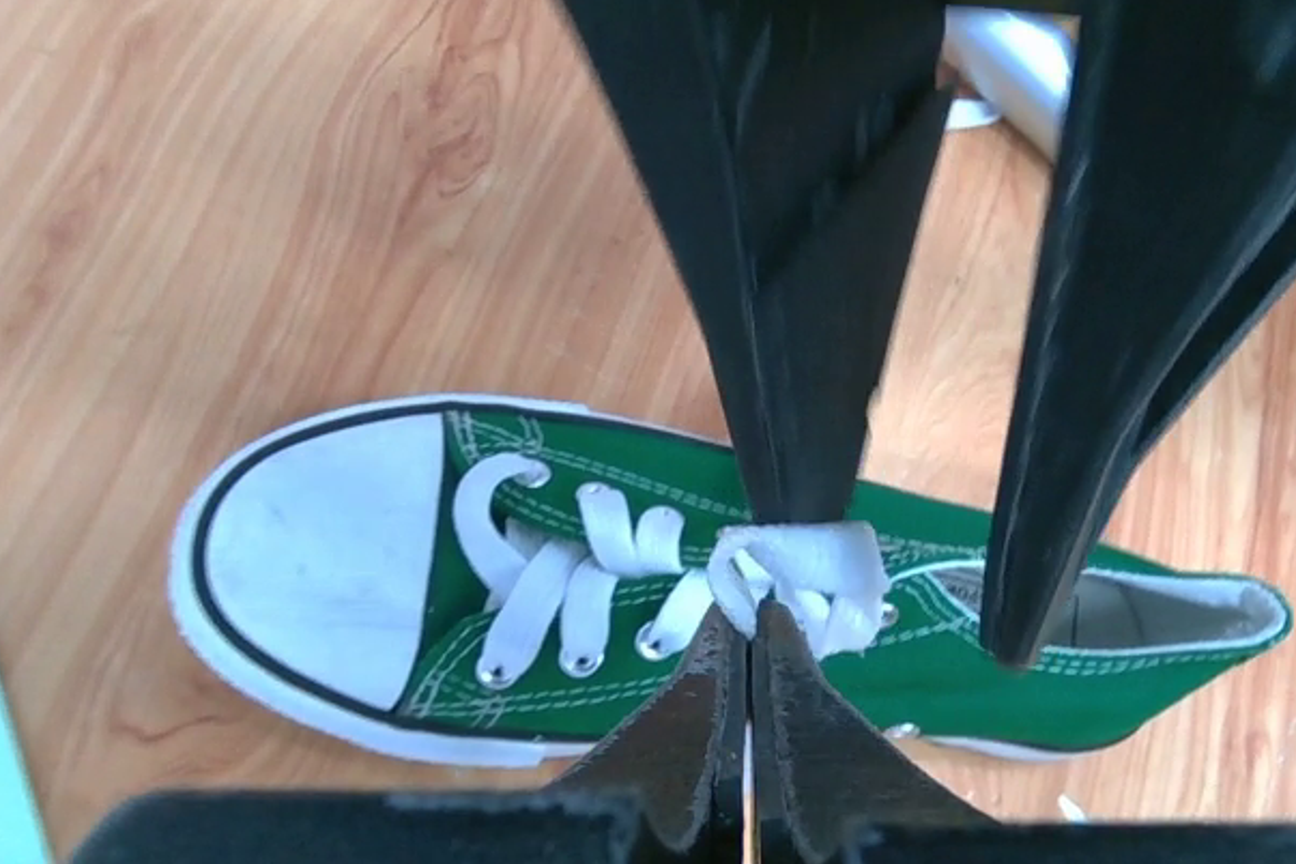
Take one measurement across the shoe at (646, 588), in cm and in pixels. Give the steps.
Actual size ≈ 25.7 cm
Edges: (170, 564), (1291, 621)
Size in the image = √((1291 − 170)² + (621 − 564)²) = 1122 px
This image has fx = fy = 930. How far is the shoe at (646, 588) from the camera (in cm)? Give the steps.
Distance = focal length × actual size ÷ size in the image = 930 × 25.7 ÷ 1122 = 21.3 cm
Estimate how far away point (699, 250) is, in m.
0.093
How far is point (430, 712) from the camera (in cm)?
20.8
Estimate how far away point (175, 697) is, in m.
0.227
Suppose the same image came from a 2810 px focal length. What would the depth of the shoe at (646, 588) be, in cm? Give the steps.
Distance = focal length × actual size ÷ size in the image = 2810 × 25.7 ÷ 1122 = 64.4 cm
